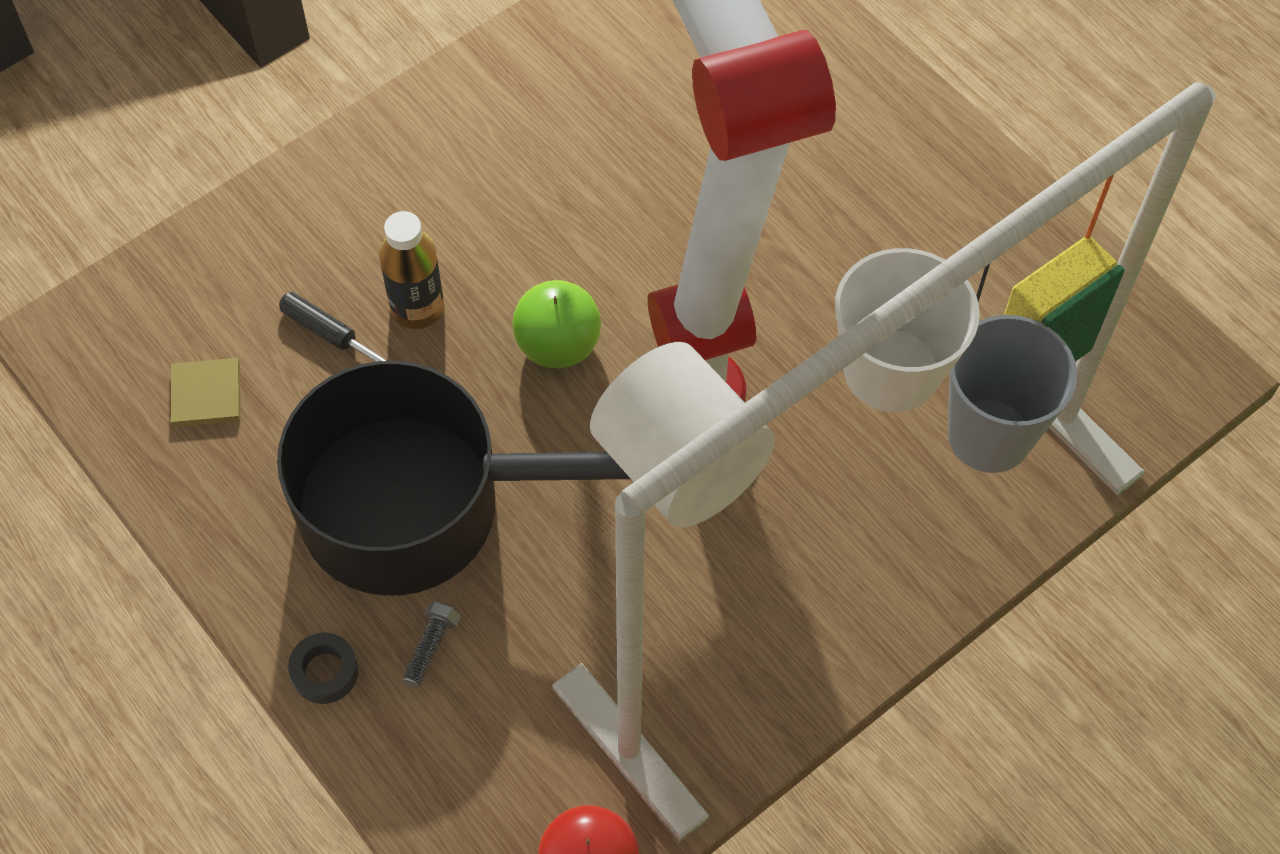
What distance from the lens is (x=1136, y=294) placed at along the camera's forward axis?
1725 mm

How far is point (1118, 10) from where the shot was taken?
3082 millimetres

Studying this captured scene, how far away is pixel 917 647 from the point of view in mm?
1567

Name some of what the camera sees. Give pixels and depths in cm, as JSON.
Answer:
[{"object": "cup", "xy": [1007, 387], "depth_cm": 136.1}, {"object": "tile", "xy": [205, 392], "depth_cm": 166.2}]

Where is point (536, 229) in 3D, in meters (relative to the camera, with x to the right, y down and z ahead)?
(-0.094, -0.179, 1.753)

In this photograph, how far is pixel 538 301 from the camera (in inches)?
64.48

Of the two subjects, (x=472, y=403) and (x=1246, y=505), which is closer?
(x=472, y=403)

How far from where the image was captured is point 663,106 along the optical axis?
1819 mm

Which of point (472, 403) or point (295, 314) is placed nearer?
point (472, 403)

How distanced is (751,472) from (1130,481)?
53.8 cm

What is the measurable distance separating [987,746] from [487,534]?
1120mm

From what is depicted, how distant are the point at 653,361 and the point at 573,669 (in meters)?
0.435

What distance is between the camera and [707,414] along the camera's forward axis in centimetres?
116.2

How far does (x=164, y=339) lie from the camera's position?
169.7 centimetres

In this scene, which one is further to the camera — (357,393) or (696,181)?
(696,181)

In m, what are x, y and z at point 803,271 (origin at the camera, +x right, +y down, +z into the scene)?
(0.146, -0.139, 1.734)

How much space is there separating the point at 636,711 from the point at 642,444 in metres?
0.316

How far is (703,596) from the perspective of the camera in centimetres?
158.6
